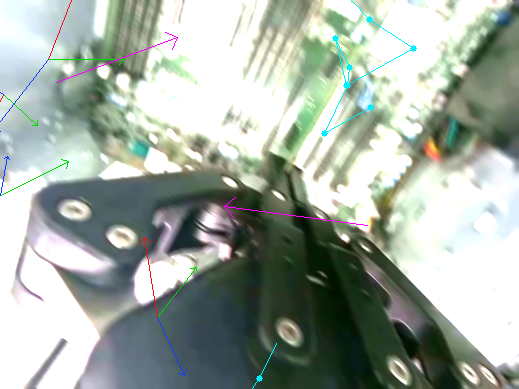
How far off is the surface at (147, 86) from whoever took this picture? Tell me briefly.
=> Around 320mm.
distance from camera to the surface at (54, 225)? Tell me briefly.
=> About 65mm.
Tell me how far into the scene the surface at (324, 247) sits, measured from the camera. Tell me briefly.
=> 104mm.
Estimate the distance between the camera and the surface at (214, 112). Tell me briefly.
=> Looks like 324mm.
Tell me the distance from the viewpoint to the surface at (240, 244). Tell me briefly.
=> 110mm.
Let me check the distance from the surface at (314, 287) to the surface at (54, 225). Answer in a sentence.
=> It's about 66mm.
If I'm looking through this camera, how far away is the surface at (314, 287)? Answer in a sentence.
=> The depth is 91mm.
